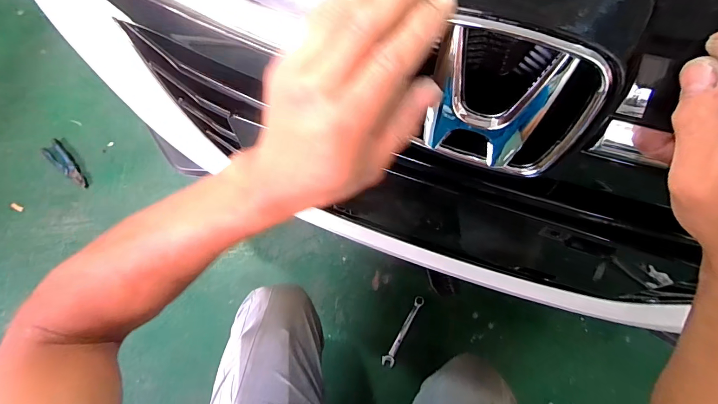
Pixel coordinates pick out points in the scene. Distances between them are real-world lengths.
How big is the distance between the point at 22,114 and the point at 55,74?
0.165 m

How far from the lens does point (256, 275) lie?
3.144 feet

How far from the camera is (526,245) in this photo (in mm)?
660

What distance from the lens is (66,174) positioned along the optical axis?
105.8cm

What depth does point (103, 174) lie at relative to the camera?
1076mm

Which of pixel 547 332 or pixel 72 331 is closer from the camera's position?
pixel 72 331

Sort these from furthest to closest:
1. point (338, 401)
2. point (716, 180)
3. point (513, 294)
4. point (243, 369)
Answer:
1. point (338, 401)
2. point (243, 369)
3. point (513, 294)
4. point (716, 180)

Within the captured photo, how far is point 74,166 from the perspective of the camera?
1072 mm

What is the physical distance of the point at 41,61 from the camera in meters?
1.232

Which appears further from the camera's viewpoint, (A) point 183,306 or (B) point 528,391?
(A) point 183,306

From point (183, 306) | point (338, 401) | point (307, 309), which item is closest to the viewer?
point (307, 309)

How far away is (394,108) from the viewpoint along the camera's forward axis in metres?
0.202

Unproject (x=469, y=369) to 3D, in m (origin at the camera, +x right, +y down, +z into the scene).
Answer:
(0.195, 0.295, 0.657)

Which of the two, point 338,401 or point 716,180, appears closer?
point 716,180

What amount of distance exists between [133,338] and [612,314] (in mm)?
958

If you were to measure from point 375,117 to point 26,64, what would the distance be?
1568 millimetres

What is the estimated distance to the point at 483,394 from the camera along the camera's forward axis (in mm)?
619

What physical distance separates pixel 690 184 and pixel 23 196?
4.533 ft

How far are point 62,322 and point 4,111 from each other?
1306 mm

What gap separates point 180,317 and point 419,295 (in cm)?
58.7

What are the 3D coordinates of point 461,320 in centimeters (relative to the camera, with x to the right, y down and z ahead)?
(24.5, 28.2, 88.9)

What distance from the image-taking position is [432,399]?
650 mm

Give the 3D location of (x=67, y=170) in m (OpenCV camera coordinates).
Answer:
(-0.830, -0.091, 1.061)
